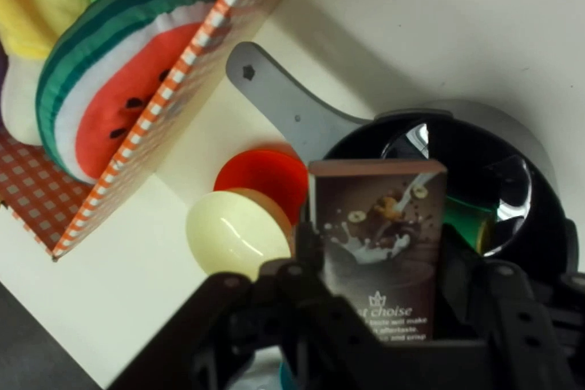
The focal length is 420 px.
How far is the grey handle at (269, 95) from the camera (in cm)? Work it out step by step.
Real span ≈ 6.8 cm
Opposite edges: (226, 66), (338, 142)
Apparent span = √((338 − 226)² + (142 − 66)²) = 135 px
Distance from the camera = focal length × real span ÷ apparent span = 420 × 6.8 ÷ 135 = 21.2 cm
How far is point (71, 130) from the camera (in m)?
0.201
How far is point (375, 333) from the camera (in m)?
0.164
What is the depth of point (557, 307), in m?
0.116
